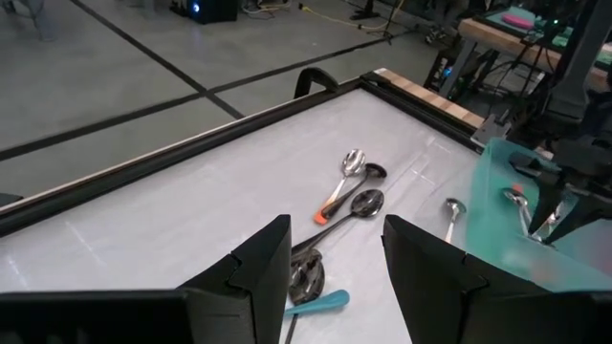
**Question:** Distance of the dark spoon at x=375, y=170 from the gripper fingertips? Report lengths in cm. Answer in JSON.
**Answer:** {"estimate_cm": 41.8}

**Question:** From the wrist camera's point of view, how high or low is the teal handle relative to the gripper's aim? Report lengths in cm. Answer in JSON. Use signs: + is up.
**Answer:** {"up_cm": -18.1}

